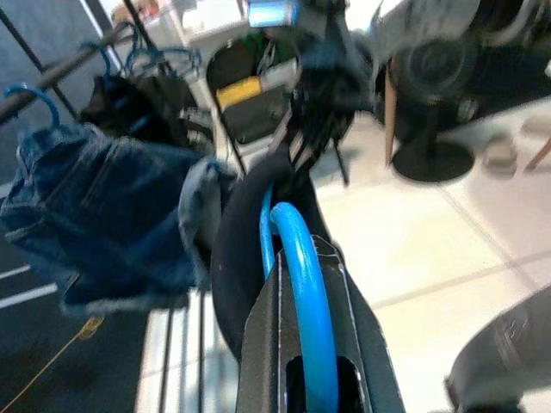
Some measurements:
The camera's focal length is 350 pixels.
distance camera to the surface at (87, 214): 42.0 centimetres.
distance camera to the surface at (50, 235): 40.8 centimetres.
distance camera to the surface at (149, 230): 47.9 centimetres.
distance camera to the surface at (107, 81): 61.7 centimetres.
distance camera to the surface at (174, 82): 71.0 centimetres.
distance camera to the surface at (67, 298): 43.1 centimetres.
